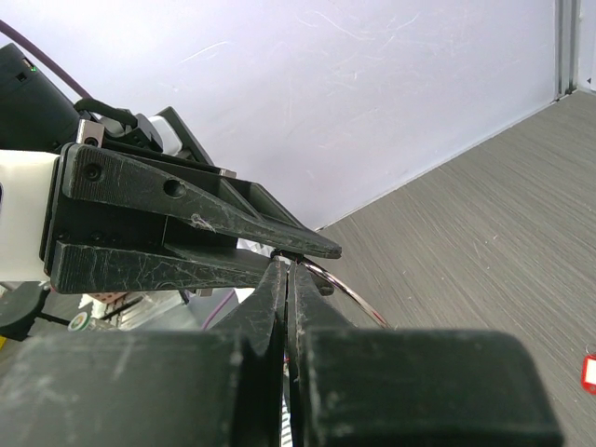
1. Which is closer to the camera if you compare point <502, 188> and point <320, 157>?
point <502, 188>
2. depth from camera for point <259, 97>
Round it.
72 cm
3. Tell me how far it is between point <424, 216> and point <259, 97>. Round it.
41 cm
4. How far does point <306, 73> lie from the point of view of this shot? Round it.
71 cm
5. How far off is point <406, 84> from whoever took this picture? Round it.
76 cm
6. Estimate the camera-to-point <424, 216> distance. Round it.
74 cm
